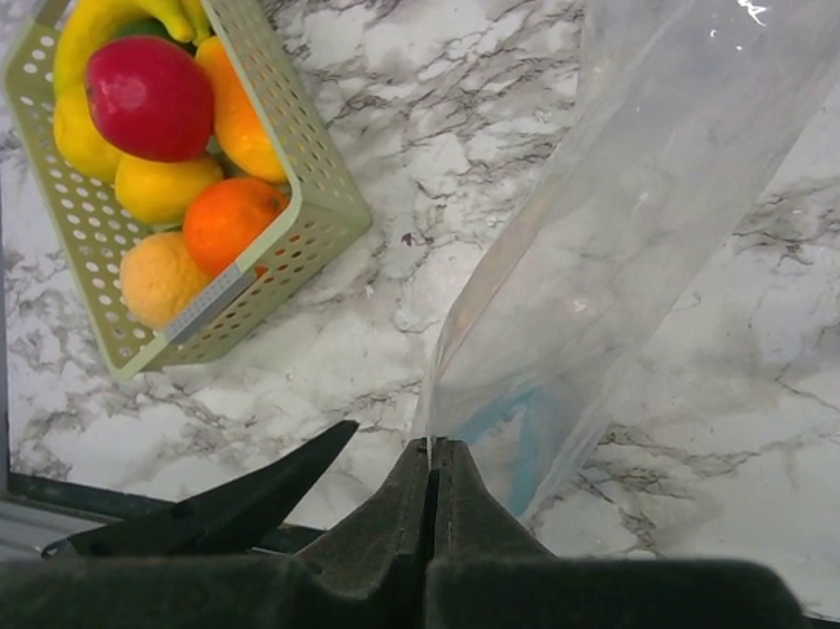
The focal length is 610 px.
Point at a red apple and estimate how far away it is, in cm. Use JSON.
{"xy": [150, 99], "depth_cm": 36.6}
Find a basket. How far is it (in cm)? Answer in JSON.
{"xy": [327, 215], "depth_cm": 37.4}
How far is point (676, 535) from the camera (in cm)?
33.5
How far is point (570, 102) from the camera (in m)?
0.352
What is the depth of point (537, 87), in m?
0.360
